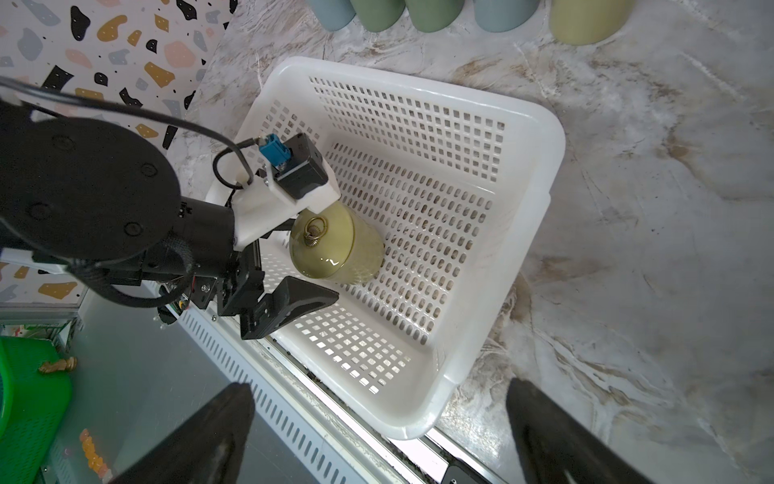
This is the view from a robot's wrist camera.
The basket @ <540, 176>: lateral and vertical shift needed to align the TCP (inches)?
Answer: right by 4.5 inches and up by 1.5 inches
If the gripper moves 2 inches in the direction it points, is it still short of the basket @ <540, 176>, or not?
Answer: yes
